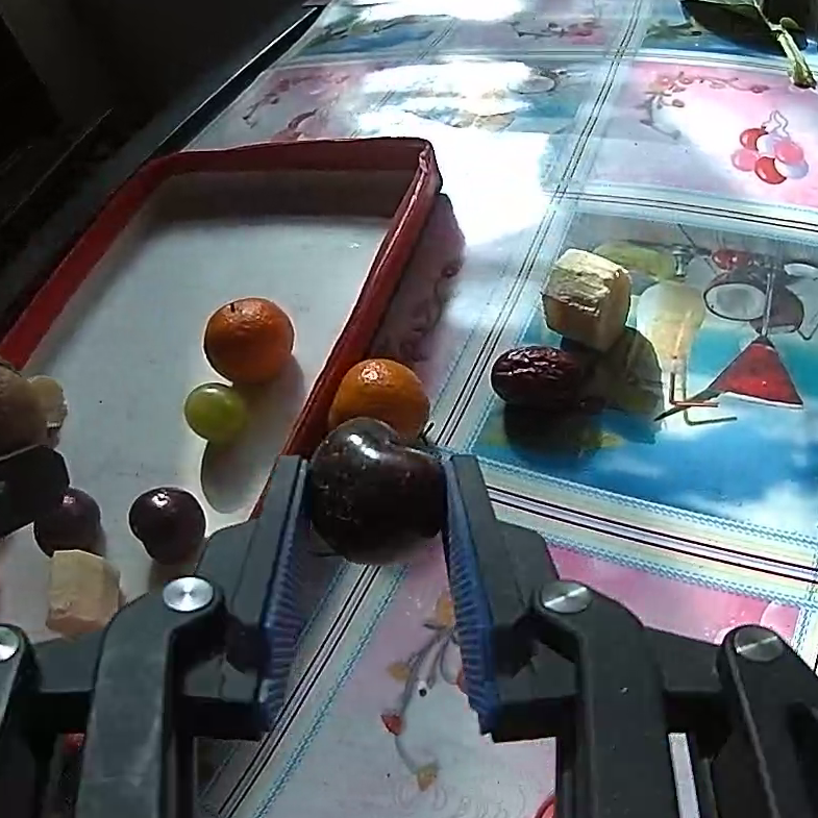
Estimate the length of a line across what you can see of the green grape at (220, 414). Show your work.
Physical span: about 2.5 cm
Edge pixels: (186, 397), (244, 426)
Span in pixels = sqrt((244 - 186)^2 + (426 - 397)^2) = 65 px
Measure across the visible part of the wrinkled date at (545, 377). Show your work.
Physical span: about 3.2 cm
Edge pixels: (491, 377), (587, 377)
Span in pixels = 587 - 491 = 96 px
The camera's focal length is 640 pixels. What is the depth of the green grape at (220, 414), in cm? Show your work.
Distance = focal length * physical span / span in pixels = 640 * 2.5 / 65 = 24.6 cm
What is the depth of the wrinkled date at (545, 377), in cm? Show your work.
Distance = focal length * physical span / span in pixels = 640 * 3.2 / 96 = 21.3 cm
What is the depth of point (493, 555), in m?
0.085
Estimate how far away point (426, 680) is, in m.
0.163
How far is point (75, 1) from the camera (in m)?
1.671
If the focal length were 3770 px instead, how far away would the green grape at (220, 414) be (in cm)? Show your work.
Distance = focal length * physical span / span in pixels = 3770 * 2.5 / 65 = 145.0 cm
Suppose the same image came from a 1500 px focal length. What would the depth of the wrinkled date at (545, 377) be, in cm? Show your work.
Distance = focal length * physical span / span in pixels = 1500 * 3.2 / 96 = 50.0 cm
